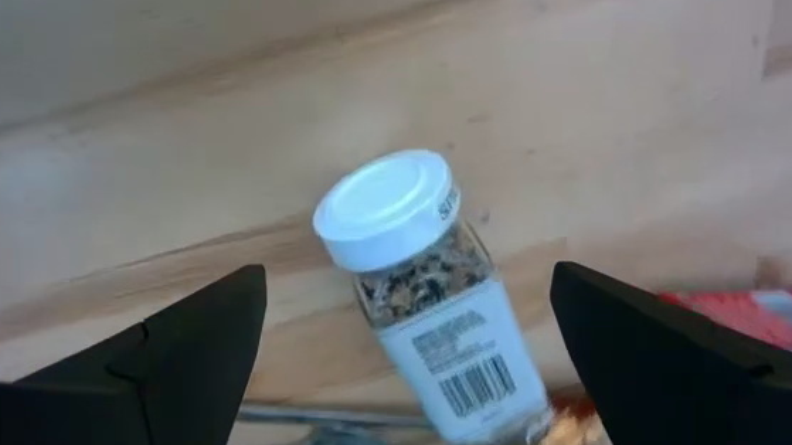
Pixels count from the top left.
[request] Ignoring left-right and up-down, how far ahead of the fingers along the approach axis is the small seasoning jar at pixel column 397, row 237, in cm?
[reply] 1.7 centimetres
